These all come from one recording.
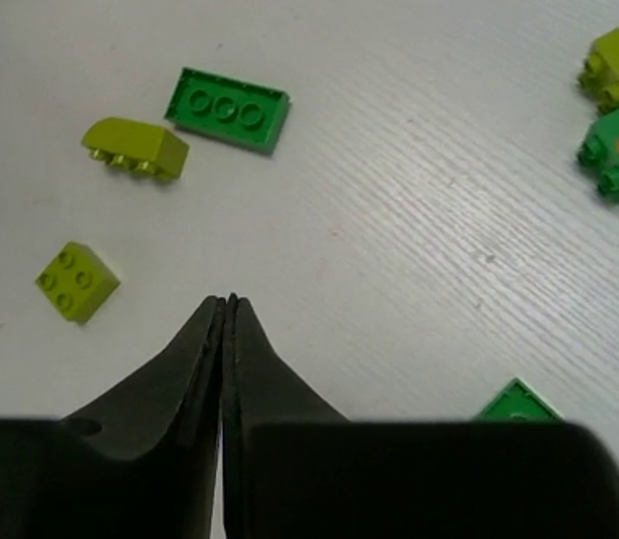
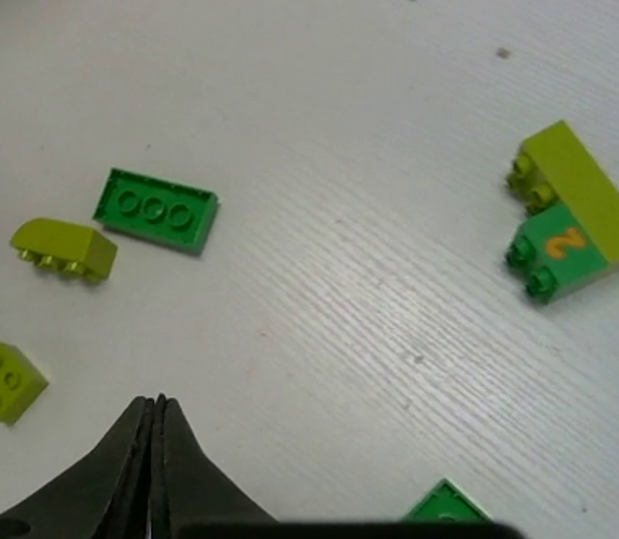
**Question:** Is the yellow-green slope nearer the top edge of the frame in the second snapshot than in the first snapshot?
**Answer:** no

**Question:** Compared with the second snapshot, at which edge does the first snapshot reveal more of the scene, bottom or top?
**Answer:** bottom

